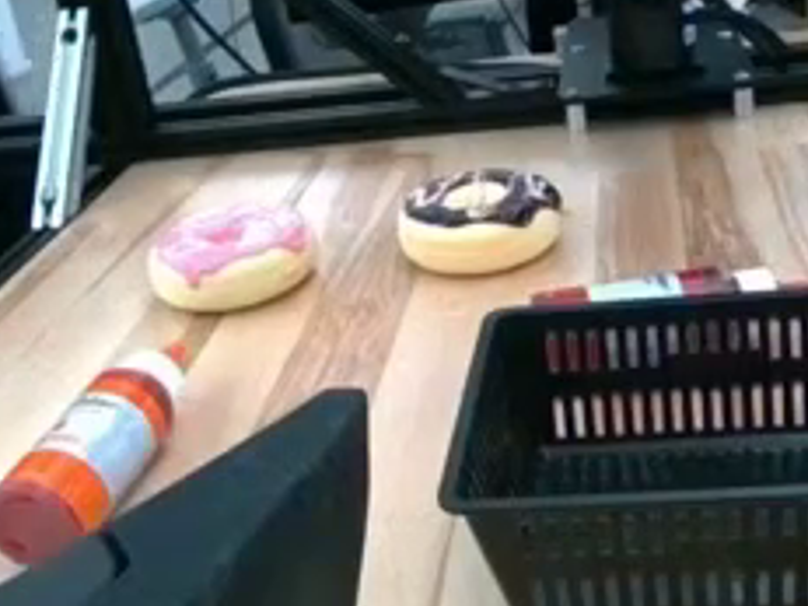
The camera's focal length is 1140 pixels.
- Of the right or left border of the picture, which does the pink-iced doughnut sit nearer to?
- Left
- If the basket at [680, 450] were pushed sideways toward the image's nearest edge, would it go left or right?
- Right
